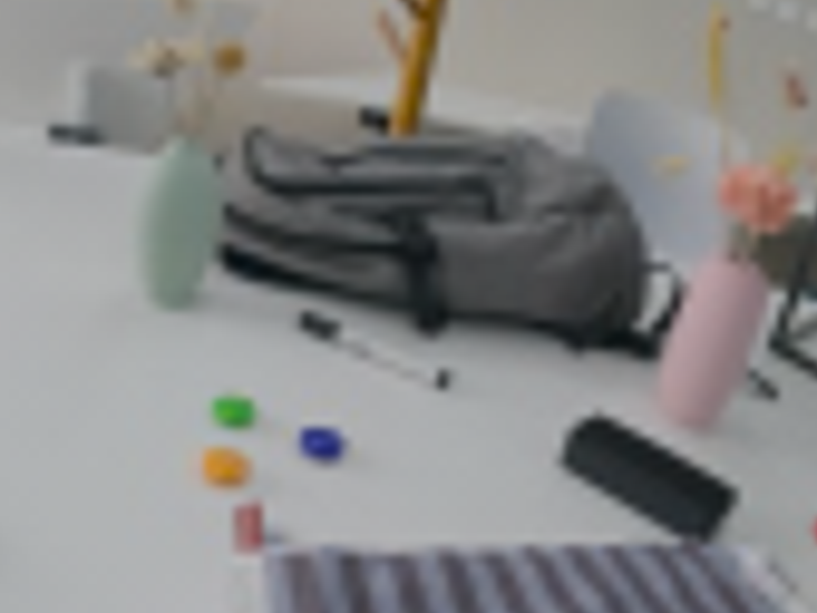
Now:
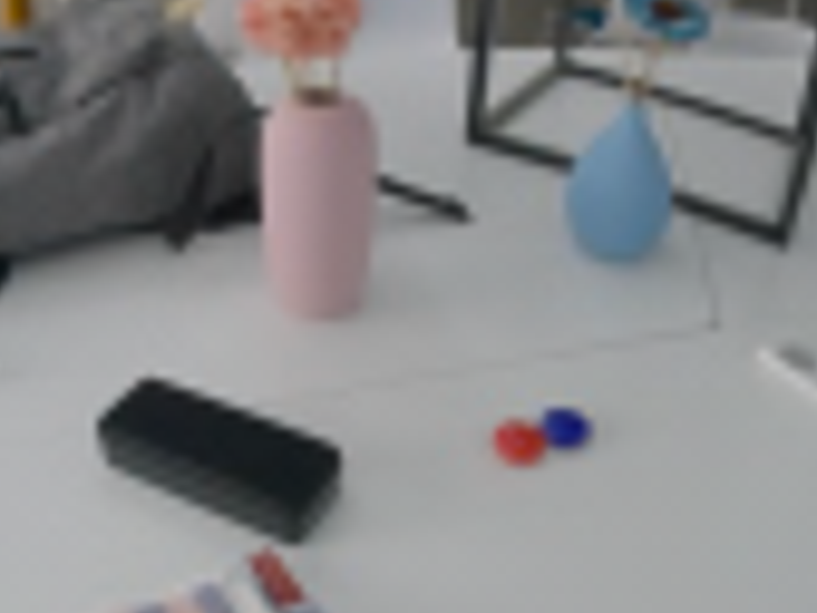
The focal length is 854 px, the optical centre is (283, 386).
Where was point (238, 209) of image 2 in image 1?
[625, 339]
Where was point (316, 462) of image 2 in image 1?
[718, 500]
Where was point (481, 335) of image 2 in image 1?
[793, 470]
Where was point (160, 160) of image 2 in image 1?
[587, 278]
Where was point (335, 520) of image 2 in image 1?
[718, 543]
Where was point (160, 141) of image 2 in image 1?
[592, 263]
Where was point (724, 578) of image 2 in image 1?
out of view
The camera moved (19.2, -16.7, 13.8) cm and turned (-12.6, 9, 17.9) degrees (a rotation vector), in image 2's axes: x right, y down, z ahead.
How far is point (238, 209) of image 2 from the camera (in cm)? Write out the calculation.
Same point in image 1: (625, 339)
Lens distortion: too large to triangulate
Depth by eye ≈ 69.5 cm
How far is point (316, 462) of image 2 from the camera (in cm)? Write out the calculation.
Same point in image 1: (718, 500)
Lens distortion: too large to triangulate
Depth by eye ≈ 43.1 cm
